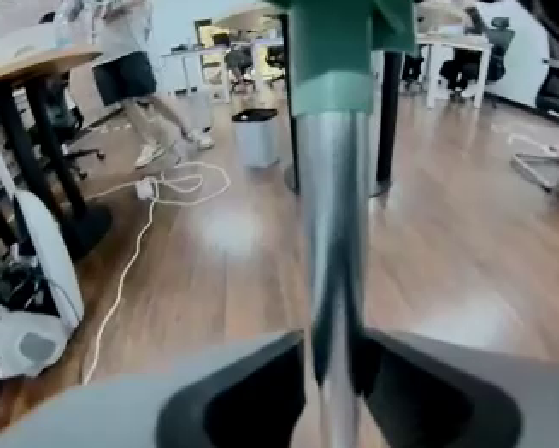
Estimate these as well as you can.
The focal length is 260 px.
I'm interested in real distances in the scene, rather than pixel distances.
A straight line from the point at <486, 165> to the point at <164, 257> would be 65.1 inches long.
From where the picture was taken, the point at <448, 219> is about 33.7 inches away.
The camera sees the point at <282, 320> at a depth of 25.6 inches.
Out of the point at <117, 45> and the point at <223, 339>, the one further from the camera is the point at <117, 45>.
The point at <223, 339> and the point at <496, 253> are 34.7 inches apart.
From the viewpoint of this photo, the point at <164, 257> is 35.0 inches away.
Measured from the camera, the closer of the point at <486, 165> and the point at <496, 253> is the point at <496, 253>.
